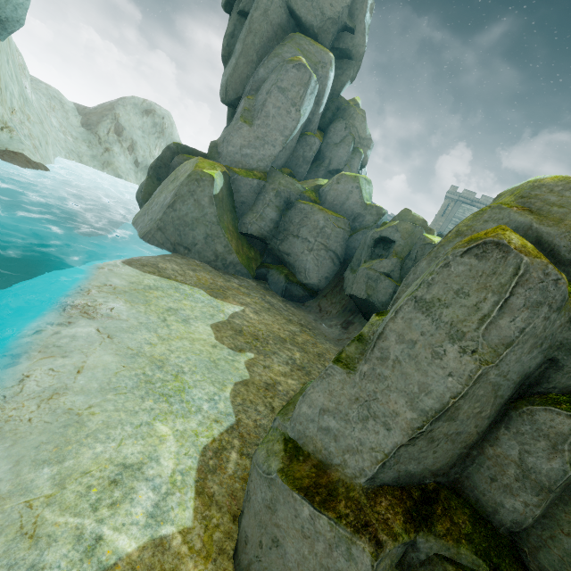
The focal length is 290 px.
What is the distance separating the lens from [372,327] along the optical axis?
3752 mm

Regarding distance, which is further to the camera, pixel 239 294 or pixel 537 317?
pixel 239 294

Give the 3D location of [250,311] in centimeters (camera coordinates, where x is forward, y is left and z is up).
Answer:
(1265, 156, -117)

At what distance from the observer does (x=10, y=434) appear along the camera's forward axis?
159 inches

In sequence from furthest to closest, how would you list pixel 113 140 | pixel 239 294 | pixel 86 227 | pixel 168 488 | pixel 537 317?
pixel 113 140 > pixel 86 227 > pixel 239 294 > pixel 168 488 > pixel 537 317

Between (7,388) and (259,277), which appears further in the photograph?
(259,277)

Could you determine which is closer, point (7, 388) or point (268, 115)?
point (7, 388)

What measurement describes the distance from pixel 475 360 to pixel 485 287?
0.71 meters

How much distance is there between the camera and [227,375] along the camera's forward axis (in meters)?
7.44

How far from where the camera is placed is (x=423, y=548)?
2.76 m

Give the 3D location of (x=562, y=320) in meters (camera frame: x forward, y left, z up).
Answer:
(2.73, -2.65, -0.34)

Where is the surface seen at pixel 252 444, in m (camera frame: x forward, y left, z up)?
(5.58, 0.65, -3.11)

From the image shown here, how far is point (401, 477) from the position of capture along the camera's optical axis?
306cm

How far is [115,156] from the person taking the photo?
41125mm

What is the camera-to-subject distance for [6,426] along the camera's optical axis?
416cm

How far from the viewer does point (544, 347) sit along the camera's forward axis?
9.08ft

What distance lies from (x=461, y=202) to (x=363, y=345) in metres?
57.0

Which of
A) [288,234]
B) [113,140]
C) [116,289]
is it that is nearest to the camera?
[116,289]

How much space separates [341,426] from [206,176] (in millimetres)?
15879

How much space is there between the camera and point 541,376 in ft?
9.59

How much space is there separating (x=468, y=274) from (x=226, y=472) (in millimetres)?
4664

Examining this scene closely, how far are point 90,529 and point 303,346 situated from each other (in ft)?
29.3

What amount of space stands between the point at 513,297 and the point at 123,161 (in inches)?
2003
